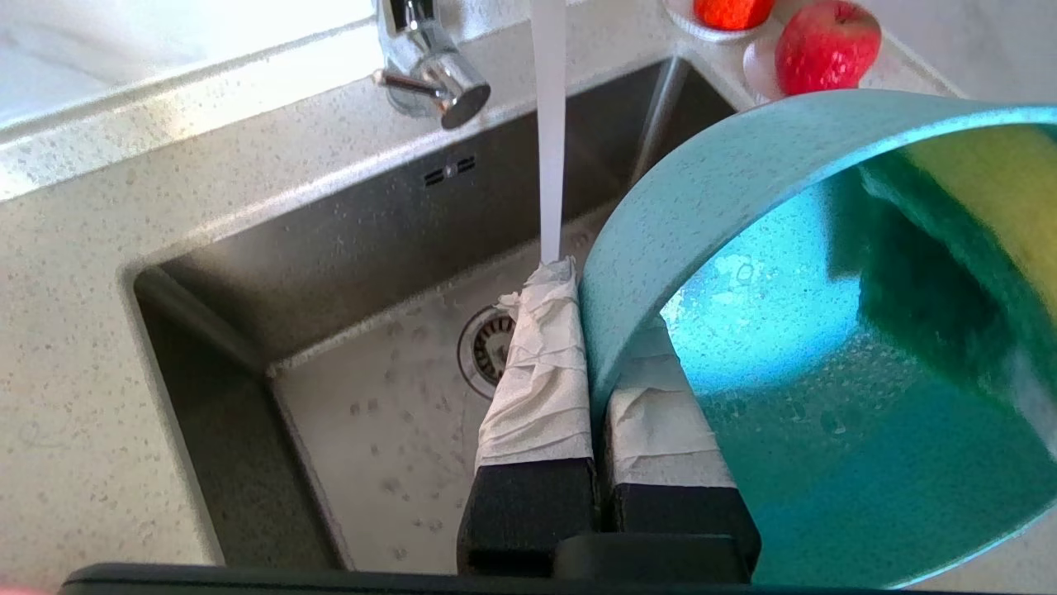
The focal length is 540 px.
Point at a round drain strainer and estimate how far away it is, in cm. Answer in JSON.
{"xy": [487, 347], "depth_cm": 59.2}
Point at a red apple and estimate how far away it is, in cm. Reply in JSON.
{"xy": [826, 45], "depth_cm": 42.2}
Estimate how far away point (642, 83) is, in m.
0.515
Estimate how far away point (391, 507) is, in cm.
51.0
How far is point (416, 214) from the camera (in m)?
0.493
